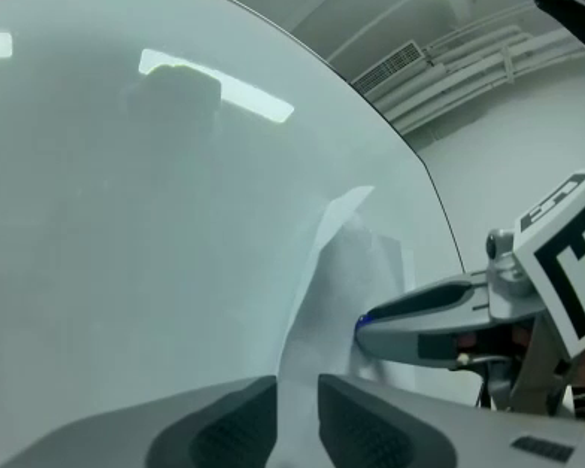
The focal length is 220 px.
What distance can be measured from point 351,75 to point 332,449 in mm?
2721

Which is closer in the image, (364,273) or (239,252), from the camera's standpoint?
(239,252)

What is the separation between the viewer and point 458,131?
2.263 metres

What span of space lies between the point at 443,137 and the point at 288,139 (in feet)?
9.936

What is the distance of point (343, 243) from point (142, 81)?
0.719 feet

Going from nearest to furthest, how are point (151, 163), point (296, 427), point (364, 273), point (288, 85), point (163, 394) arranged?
1. point (163, 394)
2. point (296, 427)
3. point (151, 163)
4. point (364, 273)
5. point (288, 85)

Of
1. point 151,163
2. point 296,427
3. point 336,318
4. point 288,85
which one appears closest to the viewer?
point 296,427

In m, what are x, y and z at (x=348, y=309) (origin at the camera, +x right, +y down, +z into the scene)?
(0.047, 0.062, 0.176)

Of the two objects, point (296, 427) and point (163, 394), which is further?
point (296, 427)

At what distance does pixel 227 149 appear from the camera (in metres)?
0.170

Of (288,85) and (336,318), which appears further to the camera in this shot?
(288,85)

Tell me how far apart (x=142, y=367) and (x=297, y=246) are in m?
0.126

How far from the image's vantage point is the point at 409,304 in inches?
6.26

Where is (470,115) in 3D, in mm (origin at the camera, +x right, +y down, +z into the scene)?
(2119, -1507, 2191)

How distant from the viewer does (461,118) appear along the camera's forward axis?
2265 millimetres

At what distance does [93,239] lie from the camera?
8.5 centimetres

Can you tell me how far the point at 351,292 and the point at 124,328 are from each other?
6.50 inches

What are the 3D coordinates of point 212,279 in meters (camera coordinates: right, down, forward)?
(-0.044, 0.024, 0.116)

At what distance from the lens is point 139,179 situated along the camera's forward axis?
0.373ft

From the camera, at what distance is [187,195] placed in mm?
129

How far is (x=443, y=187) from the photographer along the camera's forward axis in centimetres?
227.8

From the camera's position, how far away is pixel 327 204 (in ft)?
0.731

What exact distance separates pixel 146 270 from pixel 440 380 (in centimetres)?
35.9
